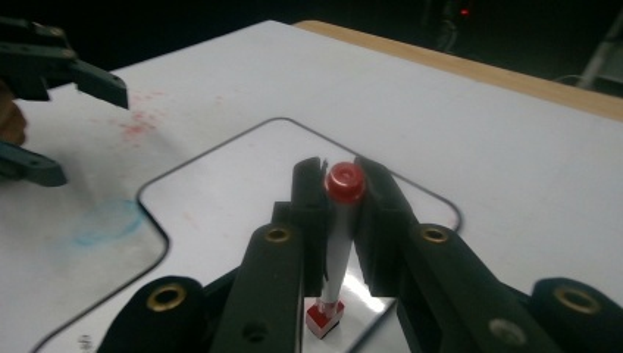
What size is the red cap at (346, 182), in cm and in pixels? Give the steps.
True span ≈ 1.1 cm
Edges: (325, 182), (363, 182)
Span in the image = 363 − 325 = 38 px
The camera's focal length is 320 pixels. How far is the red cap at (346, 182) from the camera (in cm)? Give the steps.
Distance = focal length × true span / span in the image = 320 × 1.1 / 38 = 9.3 cm
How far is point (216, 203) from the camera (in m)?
0.241
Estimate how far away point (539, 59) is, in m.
1.441
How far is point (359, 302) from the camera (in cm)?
17.7
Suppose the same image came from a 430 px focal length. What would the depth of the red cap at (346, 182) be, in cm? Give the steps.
Distance = focal length × true span / span in the image = 430 × 1.1 / 38 = 12.4 cm
